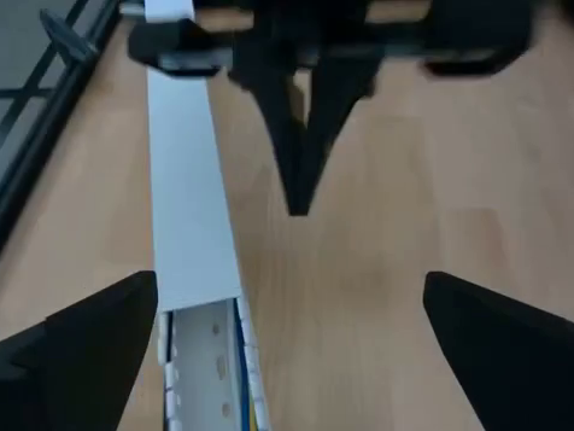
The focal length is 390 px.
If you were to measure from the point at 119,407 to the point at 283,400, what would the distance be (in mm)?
167

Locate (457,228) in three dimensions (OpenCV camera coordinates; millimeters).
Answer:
(122, 10, 289)

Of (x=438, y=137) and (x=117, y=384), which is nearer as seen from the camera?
(x=117, y=384)

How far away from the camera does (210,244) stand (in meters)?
0.23

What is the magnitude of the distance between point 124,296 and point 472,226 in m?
0.27

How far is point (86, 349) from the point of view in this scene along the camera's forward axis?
68 millimetres

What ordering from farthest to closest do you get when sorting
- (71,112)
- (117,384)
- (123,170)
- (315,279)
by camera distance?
(71,112), (123,170), (315,279), (117,384)

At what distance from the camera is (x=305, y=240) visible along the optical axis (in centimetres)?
28.9

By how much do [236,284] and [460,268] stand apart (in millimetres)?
155

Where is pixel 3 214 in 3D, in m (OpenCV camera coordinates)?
(-0.234, -0.001, 0.304)

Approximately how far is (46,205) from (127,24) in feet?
0.86

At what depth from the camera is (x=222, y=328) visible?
255mm

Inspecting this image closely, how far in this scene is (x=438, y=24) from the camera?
0.536ft

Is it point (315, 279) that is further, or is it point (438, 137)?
point (438, 137)

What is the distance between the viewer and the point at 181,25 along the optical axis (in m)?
0.19

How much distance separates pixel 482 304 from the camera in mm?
87

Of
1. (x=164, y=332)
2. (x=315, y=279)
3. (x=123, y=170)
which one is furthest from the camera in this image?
(x=123, y=170)

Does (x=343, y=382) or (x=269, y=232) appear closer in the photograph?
(x=343, y=382)

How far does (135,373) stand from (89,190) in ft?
0.91

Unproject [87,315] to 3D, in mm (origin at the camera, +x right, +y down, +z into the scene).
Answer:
(-39, 20, 74)

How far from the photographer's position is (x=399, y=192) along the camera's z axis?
309 mm

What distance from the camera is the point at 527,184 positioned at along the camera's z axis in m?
0.31

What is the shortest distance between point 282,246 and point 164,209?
0.294 ft
